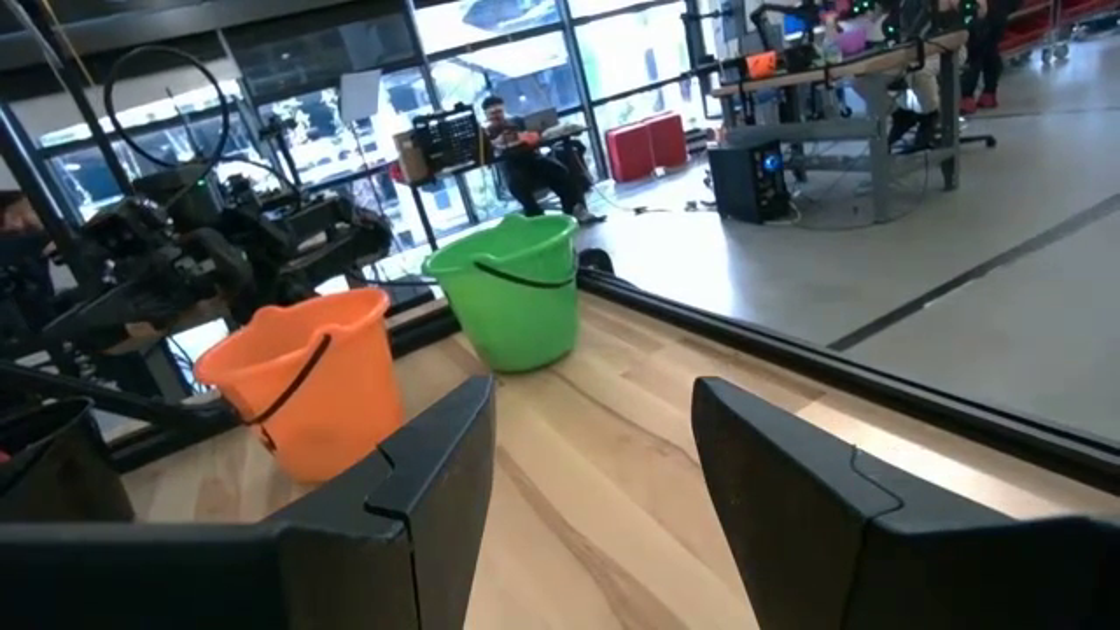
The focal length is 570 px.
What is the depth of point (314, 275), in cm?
74.1
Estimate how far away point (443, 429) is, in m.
0.08
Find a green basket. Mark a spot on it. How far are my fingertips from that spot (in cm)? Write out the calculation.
Where the fingertips would meet: pixel (612, 410), depth ≈ 10.9 cm
Green basket: pixel (515, 315), depth ≈ 55.5 cm
Ahead = object depth − fingertip depth = 55.5 − 10.9 = 44.6 cm
Right of the fingertips ≈ -5.1 cm
Down from the fingertips ≈ -1.6 cm
Total distance = √(ahead² + right² + down²) = √(44.6² + (-5.1)² + (-1.6)²) = 44.9 cm
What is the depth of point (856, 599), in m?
0.06
